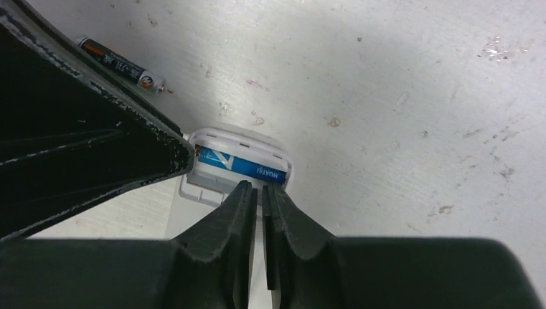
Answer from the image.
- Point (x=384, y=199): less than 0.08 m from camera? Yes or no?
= no
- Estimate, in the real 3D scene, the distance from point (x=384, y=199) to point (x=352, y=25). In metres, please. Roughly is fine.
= 0.09
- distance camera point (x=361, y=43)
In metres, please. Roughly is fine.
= 0.14
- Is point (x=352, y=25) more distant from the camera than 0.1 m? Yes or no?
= yes
